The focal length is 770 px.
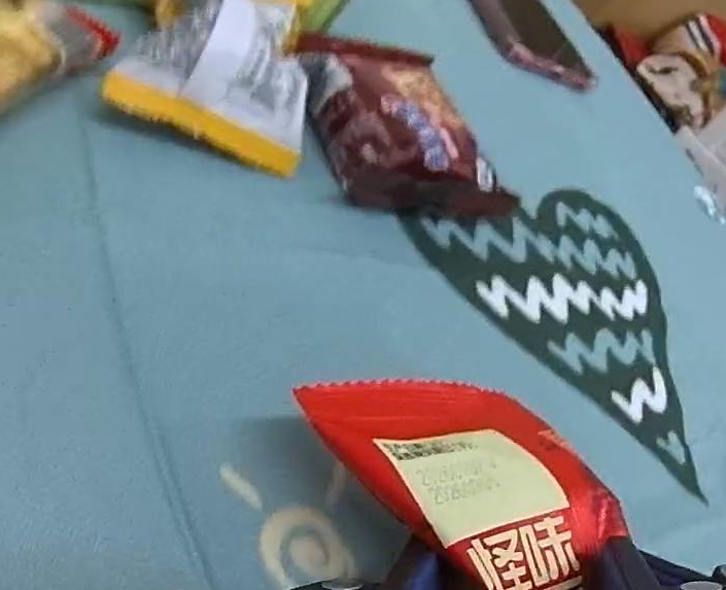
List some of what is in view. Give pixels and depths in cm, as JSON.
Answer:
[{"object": "brown packet", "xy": [401, 131], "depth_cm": 25.2}, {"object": "yellow packet", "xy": [215, 59], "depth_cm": 22.4}, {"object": "red snack packet", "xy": [504, 491], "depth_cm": 13.5}]

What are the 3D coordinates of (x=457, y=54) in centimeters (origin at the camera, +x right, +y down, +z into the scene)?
(4.5, -12.5, 38.2)

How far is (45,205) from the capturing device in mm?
192

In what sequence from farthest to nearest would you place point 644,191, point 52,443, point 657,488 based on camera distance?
point 644,191, point 657,488, point 52,443

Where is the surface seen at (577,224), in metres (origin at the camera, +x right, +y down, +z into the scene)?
(0.095, -0.033, 0.336)

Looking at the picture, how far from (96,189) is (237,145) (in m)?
0.049

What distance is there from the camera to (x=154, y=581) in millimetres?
146

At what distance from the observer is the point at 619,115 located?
0.458 meters

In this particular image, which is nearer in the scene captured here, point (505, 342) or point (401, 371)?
point (401, 371)

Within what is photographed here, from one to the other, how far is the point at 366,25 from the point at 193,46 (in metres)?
0.150

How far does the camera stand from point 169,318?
191mm

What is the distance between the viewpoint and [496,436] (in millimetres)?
149

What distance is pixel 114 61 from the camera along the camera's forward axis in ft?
0.788

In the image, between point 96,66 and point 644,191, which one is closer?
point 96,66

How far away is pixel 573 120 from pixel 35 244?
314 mm

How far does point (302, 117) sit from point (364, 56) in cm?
5.0

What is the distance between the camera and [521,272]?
28.4cm

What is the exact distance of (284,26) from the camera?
0.255 metres
